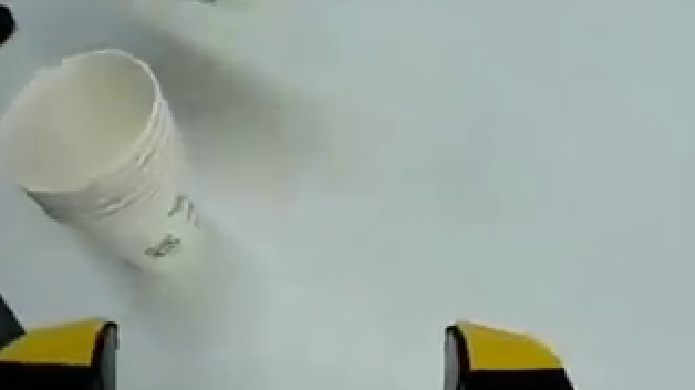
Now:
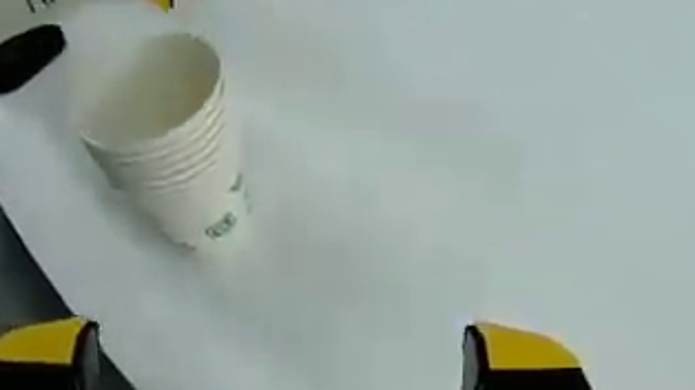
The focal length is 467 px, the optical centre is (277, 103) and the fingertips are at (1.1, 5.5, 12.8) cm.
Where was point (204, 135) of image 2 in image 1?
[138, 166]
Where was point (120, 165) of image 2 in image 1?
[50, 199]
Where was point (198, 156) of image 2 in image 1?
[132, 188]
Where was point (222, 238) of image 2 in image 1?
[165, 258]
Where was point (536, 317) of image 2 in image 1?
[512, 325]
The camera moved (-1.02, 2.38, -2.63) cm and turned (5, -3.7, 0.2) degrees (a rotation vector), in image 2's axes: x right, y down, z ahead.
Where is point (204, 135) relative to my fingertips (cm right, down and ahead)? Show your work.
Same point in image 1: (138, 166)
Lens distortion: small
Corrected for the turn = (138, 166) rotated by (-5, 3.7, -0.2) degrees = (169, 207)
Shift in y = 207 - 135 = 72 px
Pixels from centre = 207 - 103 = 104 px
Depth = (focal length · move down - pixels from centre · move ahead) / shift = (467 · 2.38 - 104 · (-2.63)) / 72 = (1111.46 - (-273.52)) / 72 = 1384.98 / 72 = 19.2 cm
Right of the camera = (x - centre x) · depth / focal length = (204 - 277) · 19.2 / 467 = -3.0 cm
Down from the camera = (y - centre y) · depth / focal length = (135 - 103) · 19.2 / 467 = 1.3 cm
Offset = (right, down, depth) - fingertips = (-3.0, 1.3, 19.2) - (1.1, 5.5, 12.8) = (-4.1, -4.2, 6.4) cm
Between the fingers? no
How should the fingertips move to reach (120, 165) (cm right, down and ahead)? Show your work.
Same point in image 1: (50, 199)
Lens distortion: too large to triangulate
Depth by eye ≈ 19.2 cm
Right of the camera ≈ -6.7 cm
Down from the camera ≈ 2.7 cm
Offset = (right, down, depth) - fingertips = (-6.7, 2.7, 19.2) - (1.1, 5.5, 12.8) = (-7.8, -2.8, 6.4) cm
Between the fingers? no
